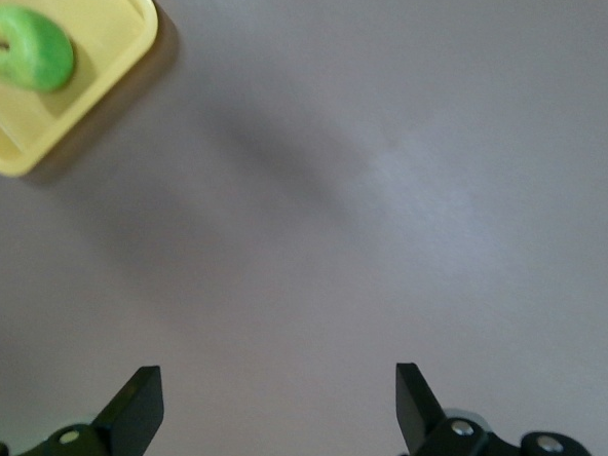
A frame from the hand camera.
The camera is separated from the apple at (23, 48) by 14.9 in.
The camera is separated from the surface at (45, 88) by 16.4 in.
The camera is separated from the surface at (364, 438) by 18.7 in.
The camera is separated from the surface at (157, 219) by 18.2 in.
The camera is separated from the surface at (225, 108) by 16.9 in.
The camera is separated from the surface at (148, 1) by 15.6 in.
